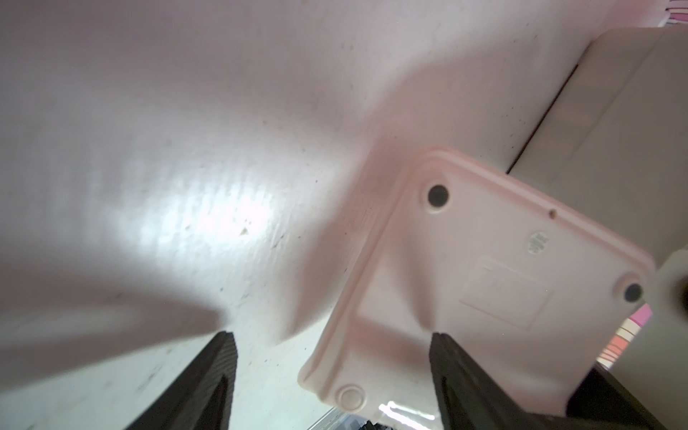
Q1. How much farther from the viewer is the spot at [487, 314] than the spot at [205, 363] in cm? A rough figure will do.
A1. Roughly 3 centimeters

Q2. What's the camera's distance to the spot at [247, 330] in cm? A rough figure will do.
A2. Roughly 11 centimeters

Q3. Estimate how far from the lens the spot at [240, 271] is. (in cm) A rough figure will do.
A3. Roughly 9 centimeters

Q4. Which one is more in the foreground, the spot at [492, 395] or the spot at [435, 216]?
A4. The spot at [492, 395]

